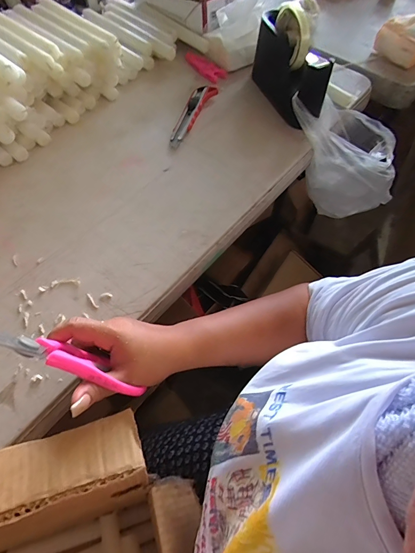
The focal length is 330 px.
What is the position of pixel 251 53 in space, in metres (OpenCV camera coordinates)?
(0.086, -0.435, 0.644)

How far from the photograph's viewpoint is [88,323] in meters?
0.31

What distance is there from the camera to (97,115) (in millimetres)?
607

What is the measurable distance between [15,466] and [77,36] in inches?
24.64

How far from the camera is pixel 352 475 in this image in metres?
0.18

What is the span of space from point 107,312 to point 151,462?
10.00 inches

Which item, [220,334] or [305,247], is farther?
[305,247]

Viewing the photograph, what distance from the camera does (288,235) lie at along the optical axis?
1080 mm

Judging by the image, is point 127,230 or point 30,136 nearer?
point 127,230

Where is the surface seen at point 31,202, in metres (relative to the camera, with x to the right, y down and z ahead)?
(-0.265, -0.112, 0.499)

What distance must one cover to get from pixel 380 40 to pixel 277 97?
29.2 cm

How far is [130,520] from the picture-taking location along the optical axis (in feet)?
1.54

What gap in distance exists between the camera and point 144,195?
0.51m

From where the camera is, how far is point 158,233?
475 millimetres

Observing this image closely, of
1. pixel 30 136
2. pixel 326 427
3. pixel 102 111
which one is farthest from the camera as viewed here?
pixel 102 111

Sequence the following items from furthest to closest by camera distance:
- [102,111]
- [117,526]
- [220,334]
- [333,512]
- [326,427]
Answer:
[102,111]
[117,526]
[220,334]
[326,427]
[333,512]

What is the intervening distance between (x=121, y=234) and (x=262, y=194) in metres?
0.22

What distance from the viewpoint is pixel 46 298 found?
0.43 meters

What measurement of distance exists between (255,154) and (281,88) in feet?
0.41

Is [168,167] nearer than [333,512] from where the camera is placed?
No

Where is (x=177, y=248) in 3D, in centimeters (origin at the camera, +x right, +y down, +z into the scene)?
(-4.1, -3.9, 46.4)

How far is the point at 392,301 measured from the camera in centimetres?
25.2

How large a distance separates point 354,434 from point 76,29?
2.291 feet
